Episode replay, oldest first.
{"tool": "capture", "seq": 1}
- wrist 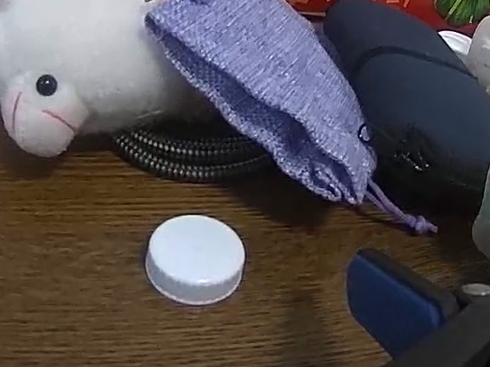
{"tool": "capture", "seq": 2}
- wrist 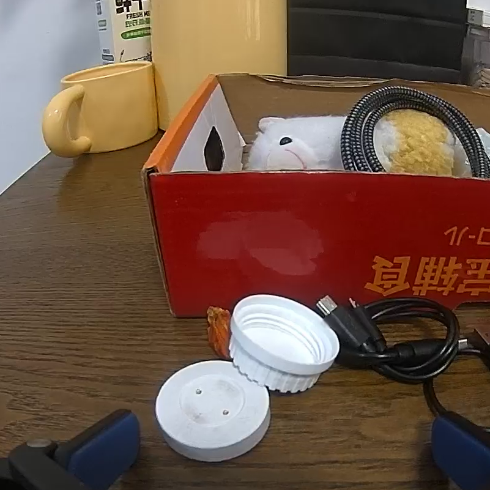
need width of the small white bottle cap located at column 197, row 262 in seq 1 approx. 0.03m
